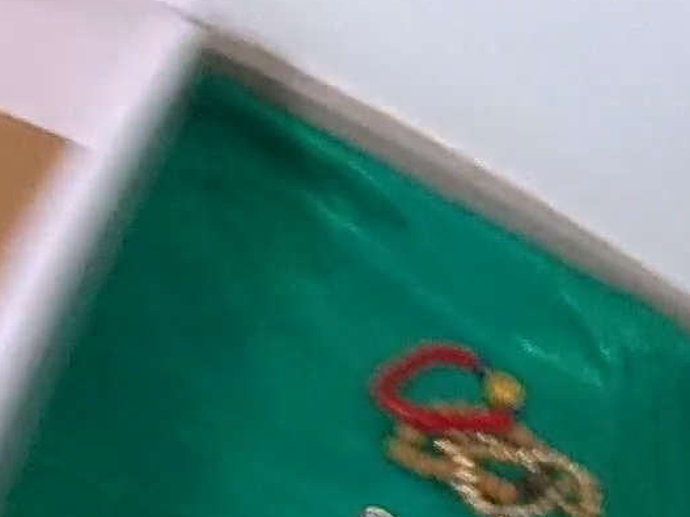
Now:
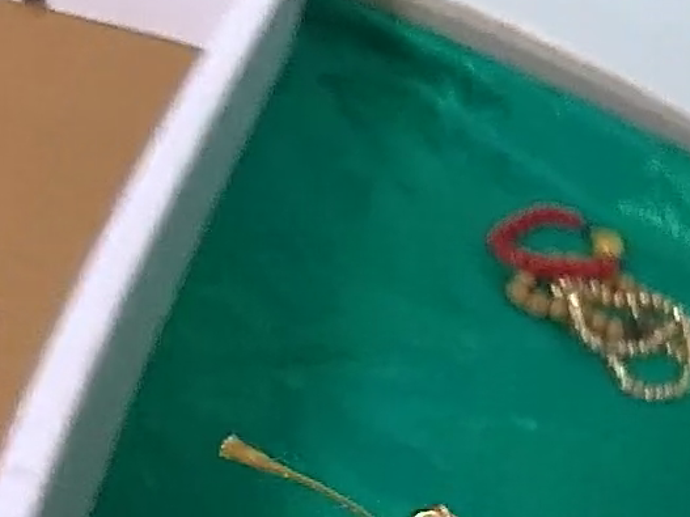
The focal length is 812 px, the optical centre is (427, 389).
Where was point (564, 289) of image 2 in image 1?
[454, 445]
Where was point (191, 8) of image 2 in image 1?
[61, 89]
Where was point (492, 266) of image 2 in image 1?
[375, 419]
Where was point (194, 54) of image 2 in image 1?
[60, 146]
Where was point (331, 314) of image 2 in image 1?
[194, 481]
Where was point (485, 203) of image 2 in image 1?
[372, 340]
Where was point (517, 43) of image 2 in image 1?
[423, 154]
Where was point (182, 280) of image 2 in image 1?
[29, 437]
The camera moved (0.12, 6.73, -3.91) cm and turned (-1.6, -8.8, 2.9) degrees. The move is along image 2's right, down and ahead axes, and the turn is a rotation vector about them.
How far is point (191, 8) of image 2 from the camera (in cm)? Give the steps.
Same point in image 1: (61, 89)
Lens distortion: too large to triangulate
Depth ~ 39.6 cm
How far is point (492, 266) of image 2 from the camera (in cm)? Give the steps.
Same point in image 1: (375, 419)
Lens distortion: small
Without the rotation = (375, 419) rotated by (1.6, 8.8, -2.9) degrees = (501, 396)
Parallax in y = 396 - 266 = 130 px
Pixels from centre = 396 - 389 = 7 px
Depth = (focal length * move down - pixels from centre * move ahead) / parallax = (812 * 6.73 - 7 * (-3.91)) / 130 = (5464.76 - (-27.37)) / 130 = 5492.13 / 130 = 42.2 cm
